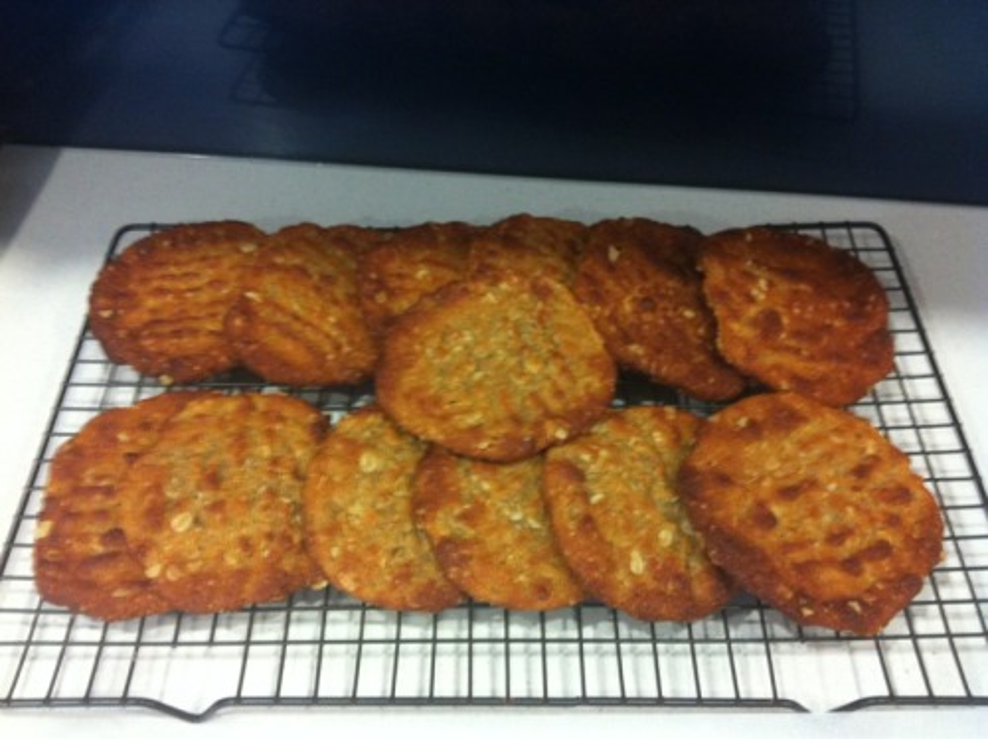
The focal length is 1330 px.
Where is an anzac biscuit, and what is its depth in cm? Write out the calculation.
Pixel: (813, 510)
Endpoints: (702, 431), (917, 589)
Apparent size = √((917 − 702)² + (589 − 431)²) = 267 px
True size ≈ 8.8 cm
Depth = focal length × true size ÷ apparent size = 1330 × 8.8 ÷ 267 = 43.8 cm
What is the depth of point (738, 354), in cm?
48.0
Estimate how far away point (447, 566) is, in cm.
43.5
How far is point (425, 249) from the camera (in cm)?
51.7
